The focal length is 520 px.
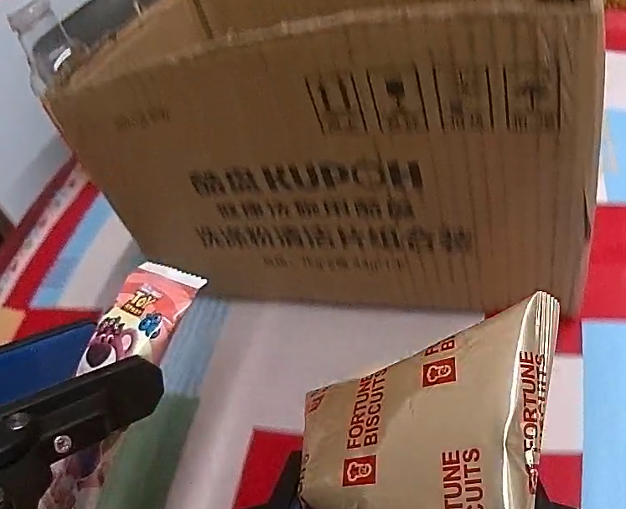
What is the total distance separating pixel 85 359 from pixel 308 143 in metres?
0.106

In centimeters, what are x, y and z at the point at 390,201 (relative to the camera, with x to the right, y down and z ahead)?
(2.9, -2.0, 19.7)

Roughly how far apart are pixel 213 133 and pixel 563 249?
0.144 meters

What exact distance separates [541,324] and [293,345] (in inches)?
7.19

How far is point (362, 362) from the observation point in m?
0.242

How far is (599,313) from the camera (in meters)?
0.216

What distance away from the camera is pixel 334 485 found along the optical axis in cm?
8.9

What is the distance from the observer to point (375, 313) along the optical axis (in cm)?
25.9

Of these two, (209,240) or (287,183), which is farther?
(209,240)

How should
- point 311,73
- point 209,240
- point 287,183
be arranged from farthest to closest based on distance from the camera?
1. point 209,240
2. point 287,183
3. point 311,73

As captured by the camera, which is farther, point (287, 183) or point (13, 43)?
point (13, 43)

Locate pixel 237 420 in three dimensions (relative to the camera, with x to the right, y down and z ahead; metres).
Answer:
(-0.039, 0.080, 0.244)

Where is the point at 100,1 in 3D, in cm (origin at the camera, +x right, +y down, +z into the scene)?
(-43.2, -49.9, 86.7)

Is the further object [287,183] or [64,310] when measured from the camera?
[64,310]

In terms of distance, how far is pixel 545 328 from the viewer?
9.1 cm

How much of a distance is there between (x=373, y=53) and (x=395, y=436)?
113mm

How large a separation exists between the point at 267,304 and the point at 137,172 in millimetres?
105

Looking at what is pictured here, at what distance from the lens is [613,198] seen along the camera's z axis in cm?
26.1

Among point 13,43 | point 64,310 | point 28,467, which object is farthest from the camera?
point 13,43

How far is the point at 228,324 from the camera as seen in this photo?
0.289 m

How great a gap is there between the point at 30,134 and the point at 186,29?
90.0 cm

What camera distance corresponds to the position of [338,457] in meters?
0.093

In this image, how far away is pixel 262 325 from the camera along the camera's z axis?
279 millimetres
